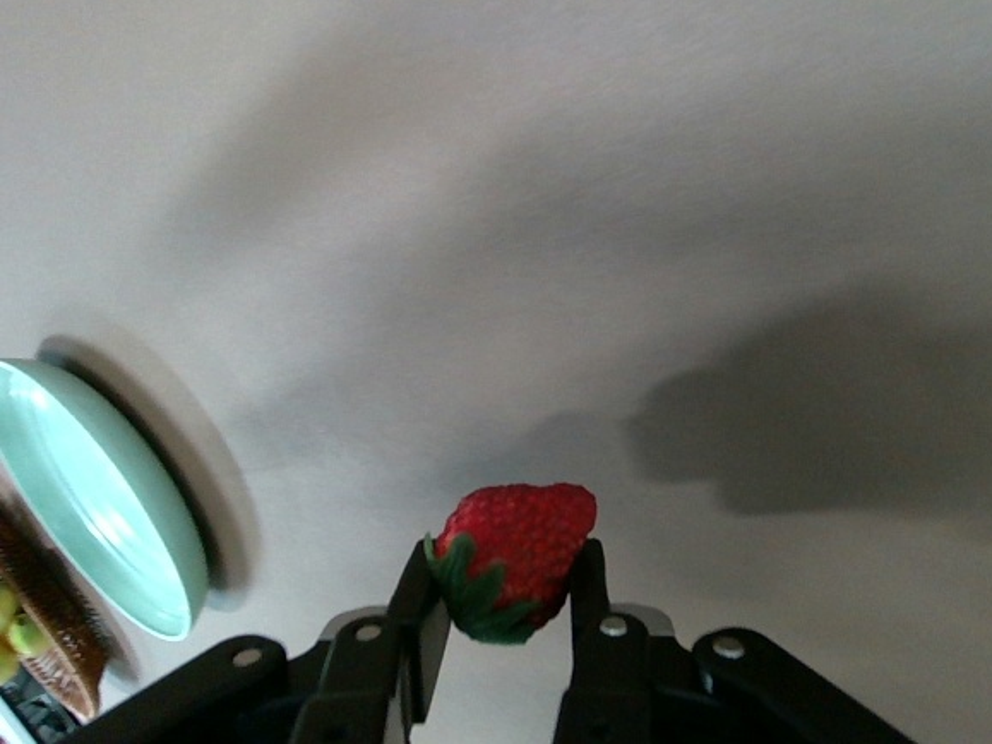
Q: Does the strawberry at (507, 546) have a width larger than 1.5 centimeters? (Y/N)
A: Y
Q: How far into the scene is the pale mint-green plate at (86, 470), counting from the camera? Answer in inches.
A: 17.1 inches
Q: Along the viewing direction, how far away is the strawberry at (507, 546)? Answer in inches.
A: 5.6 inches
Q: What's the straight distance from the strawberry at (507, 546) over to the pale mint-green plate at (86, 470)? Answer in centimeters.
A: 42.2 centimeters
